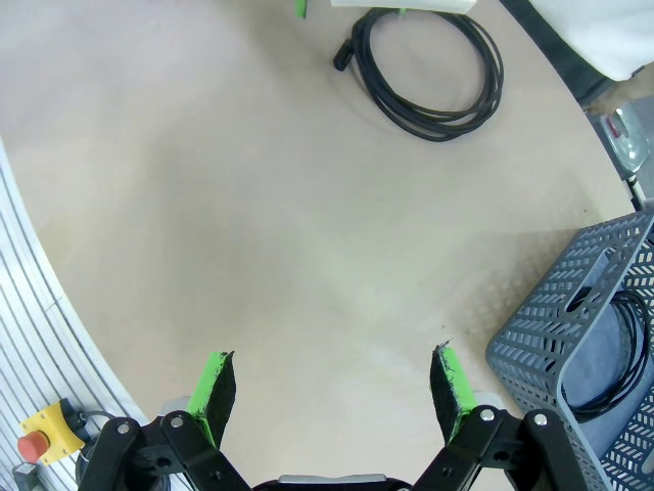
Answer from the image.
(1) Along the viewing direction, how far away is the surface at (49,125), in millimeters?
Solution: 294
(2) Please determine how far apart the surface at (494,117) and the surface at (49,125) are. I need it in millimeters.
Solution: 472
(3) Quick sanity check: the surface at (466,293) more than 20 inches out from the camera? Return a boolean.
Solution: false
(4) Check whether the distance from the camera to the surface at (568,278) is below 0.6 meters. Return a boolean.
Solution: true
